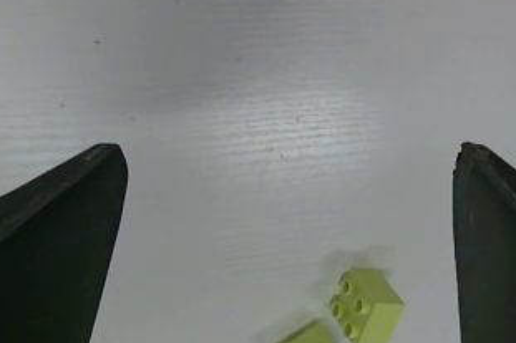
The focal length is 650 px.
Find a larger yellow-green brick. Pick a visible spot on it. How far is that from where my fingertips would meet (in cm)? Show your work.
Where the fingertips would meet: at (265, 163), depth ≈ 14.9 cm
Larger yellow-green brick: at (367, 307), depth ≈ 34.3 cm
Ahead = object depth - fingertip depth = 34.3 - 14.9 = 19.4 cm
Right of the fingertips ≈ 4.6 cm
Down from the fingertips ≈ 9.8 cm
Straight-line distance = sqrt(ahead^2 + right^2 + down^2) = sqrt(19.4^2 + 4.6^2 + 9.8^2) = 22.2 cm
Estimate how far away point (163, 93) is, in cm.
28.2
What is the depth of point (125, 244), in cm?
30.4
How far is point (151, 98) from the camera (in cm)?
28.1
